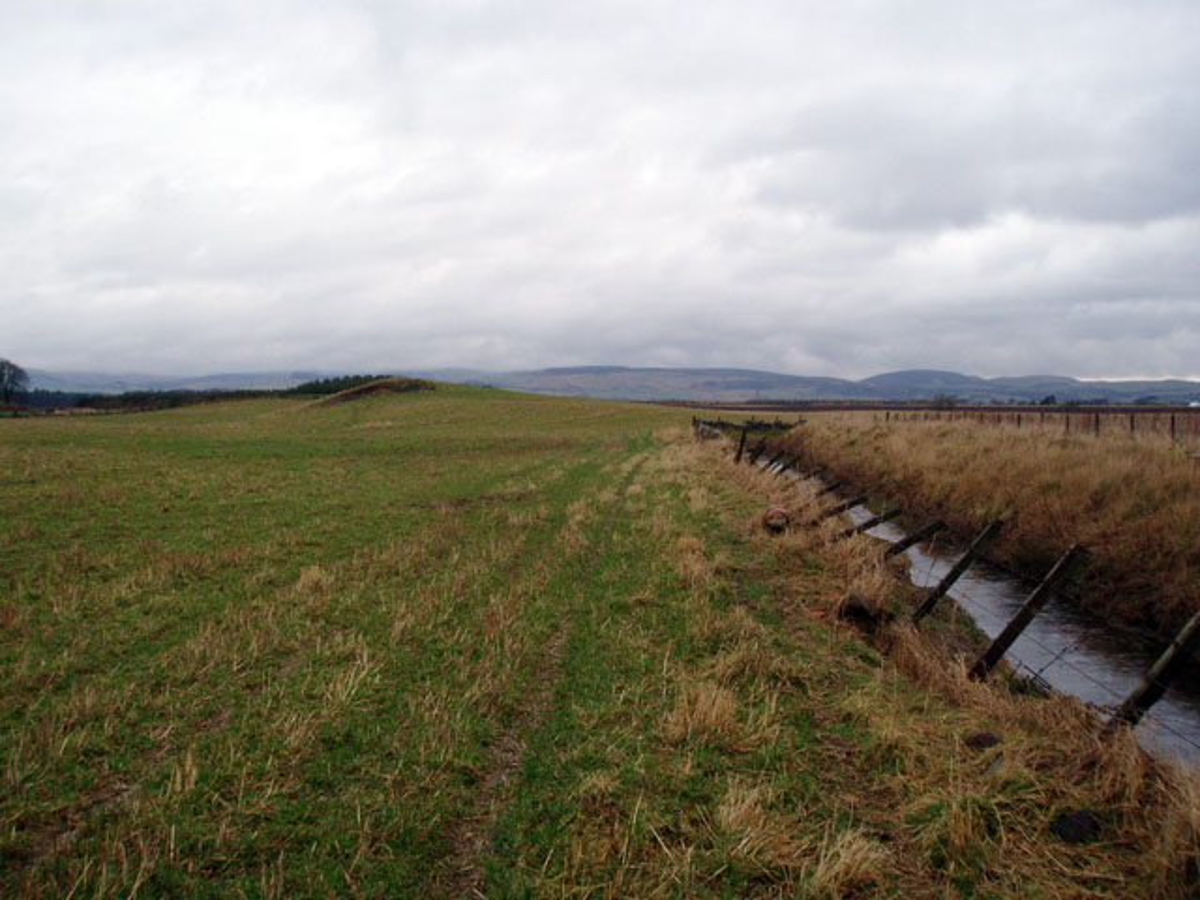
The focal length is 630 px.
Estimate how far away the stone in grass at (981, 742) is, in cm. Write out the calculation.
Edges: (963, 744), (999, 738)
Real size ≈ 33.5 cm
Size in pixels = √((999 − 963)² + (744 − 738)²) = 36 px
Depth = focal length × real size ÷ size in pixels = 630 × 33.5 ÷ 36 = 586.2 cm
